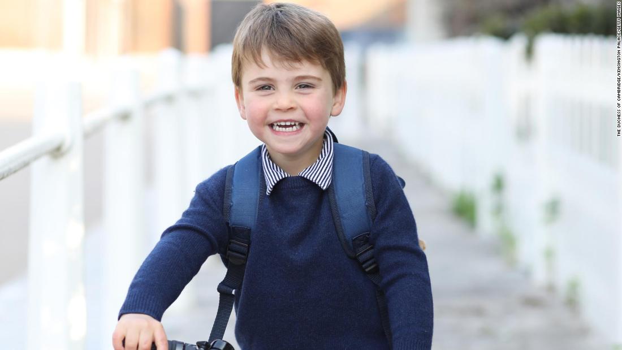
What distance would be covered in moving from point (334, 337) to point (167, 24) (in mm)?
48715

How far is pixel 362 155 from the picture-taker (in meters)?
3.82

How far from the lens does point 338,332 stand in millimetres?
3778

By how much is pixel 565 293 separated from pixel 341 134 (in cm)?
1949

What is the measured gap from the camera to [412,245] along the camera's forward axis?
146 inches

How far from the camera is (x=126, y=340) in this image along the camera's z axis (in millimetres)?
3259

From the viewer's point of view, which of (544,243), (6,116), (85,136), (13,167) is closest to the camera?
(13,167)

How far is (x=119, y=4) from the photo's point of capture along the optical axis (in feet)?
151

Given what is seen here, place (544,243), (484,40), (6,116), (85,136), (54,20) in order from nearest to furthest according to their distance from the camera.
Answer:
(85,136), (544,243), (484,40), (6,116), (54,20)

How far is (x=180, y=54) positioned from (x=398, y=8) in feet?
131

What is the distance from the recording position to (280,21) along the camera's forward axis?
12.1 feet

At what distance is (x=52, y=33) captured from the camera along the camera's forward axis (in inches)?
1745

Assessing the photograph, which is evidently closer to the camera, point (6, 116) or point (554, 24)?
point (554, 24)

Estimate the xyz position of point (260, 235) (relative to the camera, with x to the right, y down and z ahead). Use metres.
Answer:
(-0.11, 0.14, 3.69)

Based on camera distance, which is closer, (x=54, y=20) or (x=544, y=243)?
(x=544, y=243)

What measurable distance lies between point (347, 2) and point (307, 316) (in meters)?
42.1

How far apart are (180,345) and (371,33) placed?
47173mm

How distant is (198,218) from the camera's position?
144 inches

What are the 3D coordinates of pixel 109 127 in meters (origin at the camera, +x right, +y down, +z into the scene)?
(-0.78, -0.18, 6.40)

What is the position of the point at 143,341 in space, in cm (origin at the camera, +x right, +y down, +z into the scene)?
(-33, 33, 324)

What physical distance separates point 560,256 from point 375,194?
589 centimetres

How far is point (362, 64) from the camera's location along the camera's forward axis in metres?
48.1
